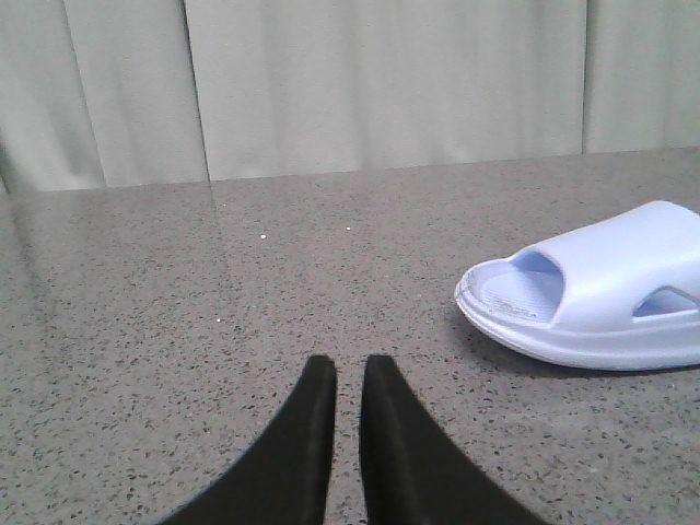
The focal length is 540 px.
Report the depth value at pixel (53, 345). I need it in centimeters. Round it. 32 cm.
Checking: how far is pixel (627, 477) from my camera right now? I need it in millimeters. 203 mm.
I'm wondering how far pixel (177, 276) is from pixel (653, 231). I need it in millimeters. 308 mm.
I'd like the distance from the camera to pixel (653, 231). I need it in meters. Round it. 0.28 m.
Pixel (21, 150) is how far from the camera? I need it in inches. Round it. 25 in.
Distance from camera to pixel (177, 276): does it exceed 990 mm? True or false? False.
